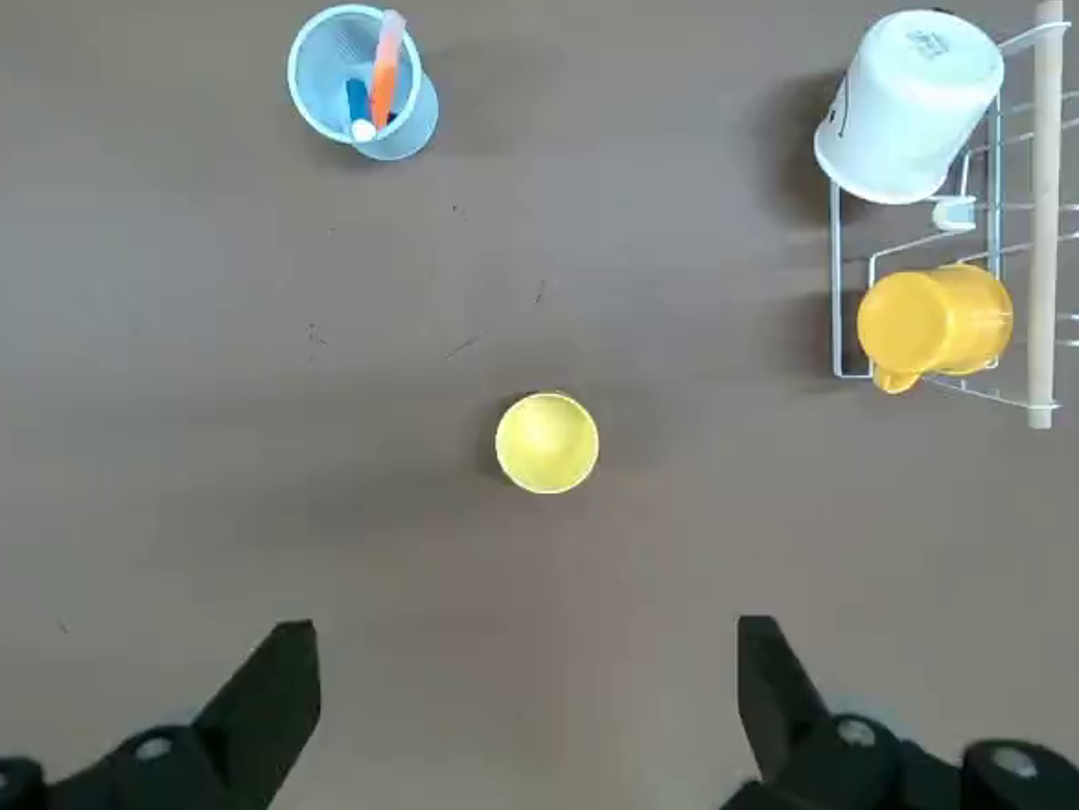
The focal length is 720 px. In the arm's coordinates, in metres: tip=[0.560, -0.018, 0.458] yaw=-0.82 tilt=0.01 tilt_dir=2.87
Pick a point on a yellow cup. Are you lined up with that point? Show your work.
Yellow cup: pixel (545, 442)
Spot straight below the gripper: (570, 370)
Offset right in the picture ≈ -0.021 m
Offset up in the picture ≈ -0.058 m
Picture right, in the arm's axes = (cos(yaw), sin(yaw)) = (cos(-0.82), sin(-0.82)) = (0.682, -0.731)
Picture up, in the arm's axes = (-sin(yaw), cos(yaw)) = (0.731, 0.682)
Move = offset right × picture right + offset up × picture up = -0.021 × (0.682, -0.731) + (-0.058) × (0.731, 0.682) = (-0.057, -0.024) m
Target = tip + move = (0.560, -0.018) + (-0.057, -0.024) = (0.503, -0.042) m
Length of the move = √((-0.057)² + (-0.024)²) = 0.062 m
Lined up (within 0.02 m)? 0.062 ≥ 0.02, so no
